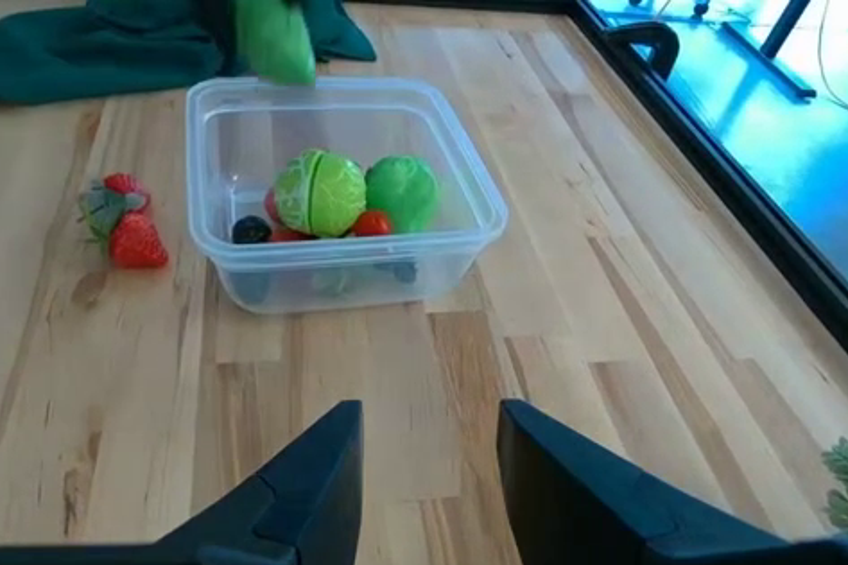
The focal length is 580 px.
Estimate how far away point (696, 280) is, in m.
0.401
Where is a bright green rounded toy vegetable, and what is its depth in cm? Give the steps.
Position in the image: (402, 191)
Opposite edges: (366, 194), (438, 194)
Size in pixels = 438 - 366 = 72 px
Actual size ≈ 4.5 cm
Depth = focal length × actual size / size in pixels = 580 × 4.5 / 72 = 36.2 cm
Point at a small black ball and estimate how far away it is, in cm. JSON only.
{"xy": [251, 226], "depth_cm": 35.3}
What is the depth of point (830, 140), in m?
2.382
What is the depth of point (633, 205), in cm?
45.1
